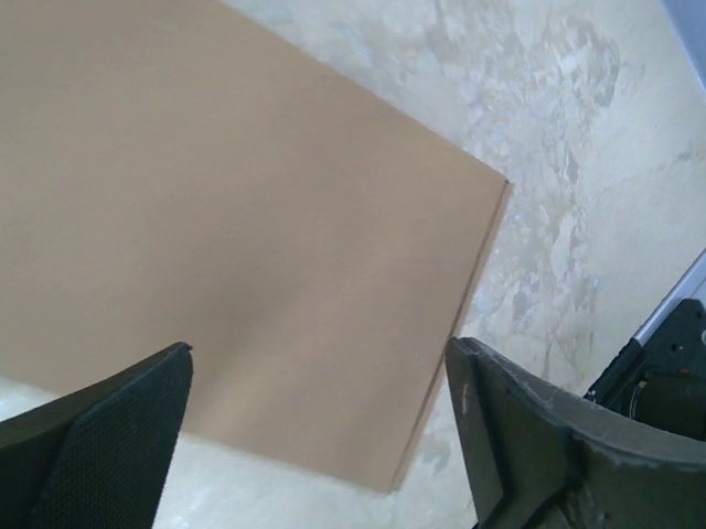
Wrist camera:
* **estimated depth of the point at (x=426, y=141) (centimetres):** 25
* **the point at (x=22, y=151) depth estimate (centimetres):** 18
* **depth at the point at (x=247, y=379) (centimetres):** 21
